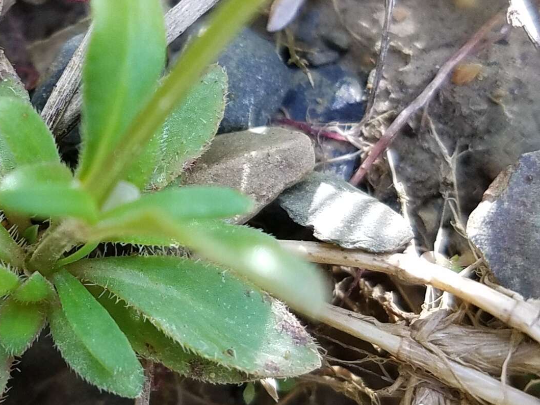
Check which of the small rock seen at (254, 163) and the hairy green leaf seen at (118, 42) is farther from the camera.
Looks like the small rock.

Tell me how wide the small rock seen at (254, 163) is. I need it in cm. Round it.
I'd put it at 1 cm.

